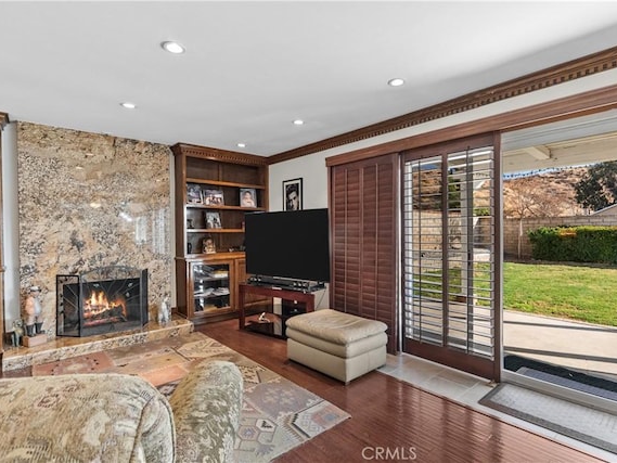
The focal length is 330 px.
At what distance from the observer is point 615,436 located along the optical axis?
205 centimetres

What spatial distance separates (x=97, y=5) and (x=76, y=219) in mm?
2919

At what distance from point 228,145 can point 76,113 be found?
1789 millimetres

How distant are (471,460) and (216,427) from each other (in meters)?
1.69

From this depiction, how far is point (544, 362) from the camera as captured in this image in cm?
302

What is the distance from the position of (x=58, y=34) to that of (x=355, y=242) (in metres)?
3.06

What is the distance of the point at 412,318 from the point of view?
3391 millimetres

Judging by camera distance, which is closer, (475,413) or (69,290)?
(475,413)

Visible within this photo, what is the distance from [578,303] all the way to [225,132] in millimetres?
4073

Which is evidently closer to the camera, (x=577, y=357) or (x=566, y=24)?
(x=566, y=24)

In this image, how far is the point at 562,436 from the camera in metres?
2.08

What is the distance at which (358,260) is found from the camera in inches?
149

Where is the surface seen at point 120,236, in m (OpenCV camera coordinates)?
(-2.37, 0.07, 4.12)

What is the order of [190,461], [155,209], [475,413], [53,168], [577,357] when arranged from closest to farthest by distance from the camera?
[190,461] → [475,413] → [577,357] → [53,168] → [155,209]

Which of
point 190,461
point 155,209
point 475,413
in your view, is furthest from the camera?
point 155,209

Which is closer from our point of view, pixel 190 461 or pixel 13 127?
pixel 190 461

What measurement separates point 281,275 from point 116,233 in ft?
7.02

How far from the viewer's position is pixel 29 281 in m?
3.54

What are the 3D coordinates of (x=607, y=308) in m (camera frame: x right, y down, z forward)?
(2.50, 0.64, 2.73)

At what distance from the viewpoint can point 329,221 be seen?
382cm

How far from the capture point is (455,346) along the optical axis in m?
3.04

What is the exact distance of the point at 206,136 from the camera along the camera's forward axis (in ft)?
13.3

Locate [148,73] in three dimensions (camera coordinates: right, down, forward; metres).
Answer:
(-1.16, -1.15, 2.36)
